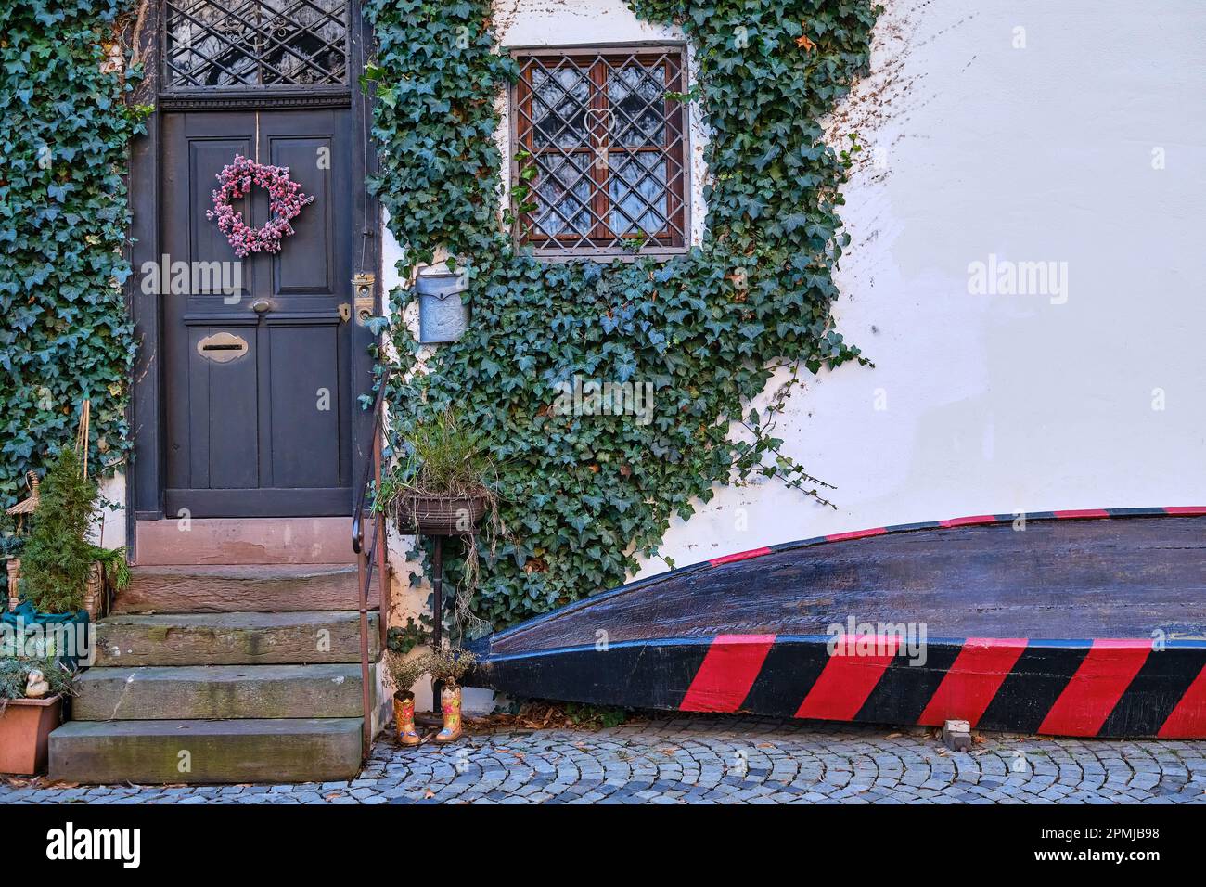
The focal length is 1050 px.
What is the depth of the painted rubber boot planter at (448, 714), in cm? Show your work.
Endpoints: (456, 685), (447, 742)
Actual size ~ 26.5 cm
Size in pixels = sqrt((456 - 447)**2 + (742 - 685)**2) = 58 px
Depth = focal length * actual size / size in pixels = 1050 * 26.5 / 58 = 479.7 cm
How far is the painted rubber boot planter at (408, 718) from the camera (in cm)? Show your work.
Endpoints: (401, 690), (410, 746)
Actual size ~ 25.6 cm
Size in pixels = sqrt((410 - 401)**2 + (746 - 690)**2) = 57 px
Depth = focal length * actual size / size in pixels = 1050 * 25.6 / 57 = 471.6 cm
